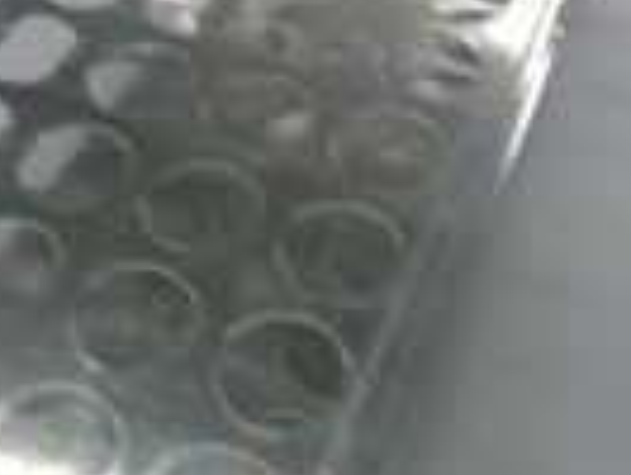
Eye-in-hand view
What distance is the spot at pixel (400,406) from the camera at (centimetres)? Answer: Its depth is about 15.0 centimetres.
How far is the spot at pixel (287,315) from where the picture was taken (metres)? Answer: That's 0.155 metres.
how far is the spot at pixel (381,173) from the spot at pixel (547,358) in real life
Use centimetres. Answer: About 8.7 centimetres apart.
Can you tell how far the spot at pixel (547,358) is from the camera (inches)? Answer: 9.4 inches from the camera.
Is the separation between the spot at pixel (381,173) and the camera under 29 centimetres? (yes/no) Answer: yes
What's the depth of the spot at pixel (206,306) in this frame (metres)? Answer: Somewhere near 0.155 metres.
